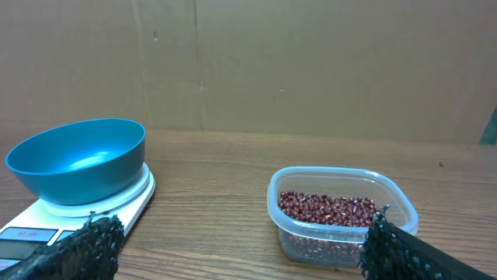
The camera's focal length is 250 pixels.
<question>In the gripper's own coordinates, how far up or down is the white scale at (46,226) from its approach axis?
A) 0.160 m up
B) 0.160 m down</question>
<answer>B)</answer>
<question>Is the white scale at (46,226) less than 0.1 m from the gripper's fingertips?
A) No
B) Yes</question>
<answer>A)</answer>
